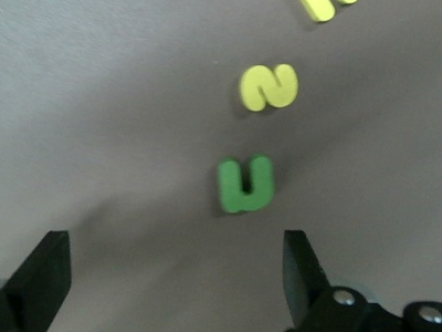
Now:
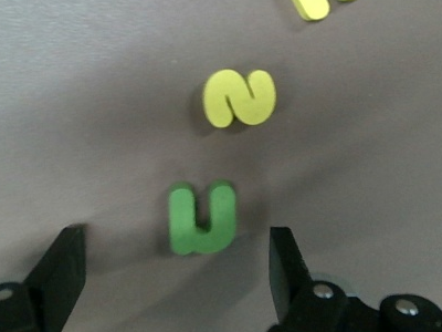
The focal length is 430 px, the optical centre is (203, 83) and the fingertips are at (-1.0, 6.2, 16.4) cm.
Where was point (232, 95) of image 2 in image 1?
[263, 85]
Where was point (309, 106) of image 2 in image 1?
[325, 89]
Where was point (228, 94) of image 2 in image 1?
[260, 85]
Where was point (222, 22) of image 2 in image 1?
[250, 28]
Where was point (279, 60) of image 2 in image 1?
[297, 54]
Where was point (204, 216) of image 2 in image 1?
[248, 181]
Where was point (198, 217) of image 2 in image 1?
[243, 183]
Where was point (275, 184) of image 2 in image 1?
[303, 152]
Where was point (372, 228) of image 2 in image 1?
[379, 184]
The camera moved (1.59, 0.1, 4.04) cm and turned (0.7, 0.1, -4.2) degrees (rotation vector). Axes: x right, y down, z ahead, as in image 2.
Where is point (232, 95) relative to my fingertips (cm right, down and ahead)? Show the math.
In image 1: (263, 85)
Lens distortion: small
Corrected for the turn = (263, 85) rotated by (-0.7, -0.1, 4.2) degrees = (262, 95)
Parallax in x = 262 - 232 = 30 px
Pixels from centre = 262 - 203 = 59 px
Depth = (focal length × move right - pixels from centre × move ahead) / parallax = (430 × 1.59 - 59 × 4.04) / 30 = (683.7 - 238.36) / 30 = 445.34 / 30 = 14.8 cm
Right of the camera = (x - centre x) × depth / focal length = (232 - 203) × 14.8 / 430 = 1.0 cm
Down from the camera = (y - centre y) × depth / focal length = (95 - 83) × 14.8 / 430 = 0.4 cm
From the fingertips = (right, down, depth) - fingertips = (1.0, 0.4, 14.8) - (-1.0, 6.2, 16.4) = (2.0, -5.8, -1.6) cm
Between the fingers? no
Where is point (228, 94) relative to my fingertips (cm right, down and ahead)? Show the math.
In image 1: (260, 85)
Lens distortion: small
Corrected for the turn = (260, 85) rotated by (-0.7, -0.1, 4.2) degrees = (259, 94)
Parallax in x = 259 - 228 = 31 px
Pixels from centre = 259 - 203 = 56 px
Depth = (focal length × move right - pixels from centre × move ahead) / parallax = (430 × 1.59 - 56 × 4.04) / 31 = (683.7 - 226.24) / 31 = 457.46 / 31 = 14.8 cm
Right of the camera = (x - centre x) × depth / focal length = (228 - 203) × 14.8 / 430 = 0.9 cm
Down from the camera = (y - centre y) × depth / focal length = (94 - 83) × 14.8 / 430 = 0.4 cm
From the fingertips = (right, down, depth) - fingertips = (0.9, 0.4, 14.8) - (-1.0, 6.2, 16.4) = (1.9, -5.8, -1.6) cm
Between the fingers? no
